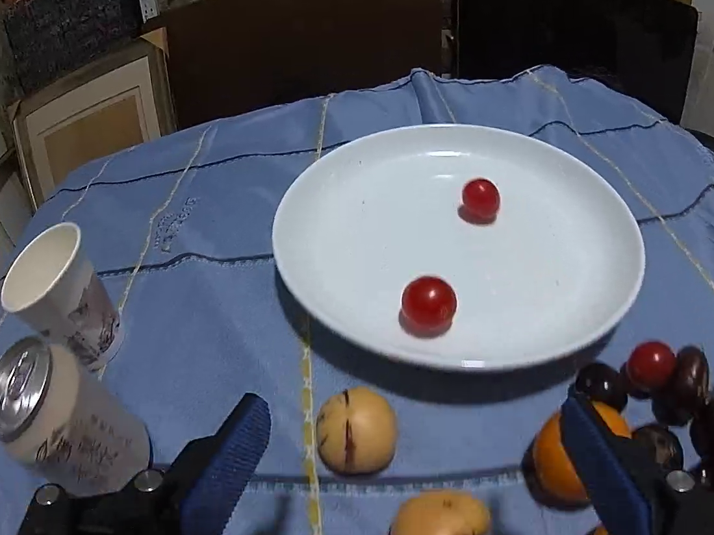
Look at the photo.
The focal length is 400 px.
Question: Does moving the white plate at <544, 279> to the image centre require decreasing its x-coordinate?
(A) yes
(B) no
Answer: A

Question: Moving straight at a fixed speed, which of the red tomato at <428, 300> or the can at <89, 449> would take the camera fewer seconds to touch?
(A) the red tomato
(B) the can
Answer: B

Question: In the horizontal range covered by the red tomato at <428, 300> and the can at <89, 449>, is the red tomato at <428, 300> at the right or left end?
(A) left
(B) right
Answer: B

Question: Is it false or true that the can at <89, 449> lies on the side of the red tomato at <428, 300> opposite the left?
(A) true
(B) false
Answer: B

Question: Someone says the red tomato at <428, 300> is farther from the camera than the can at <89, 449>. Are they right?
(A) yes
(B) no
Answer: A

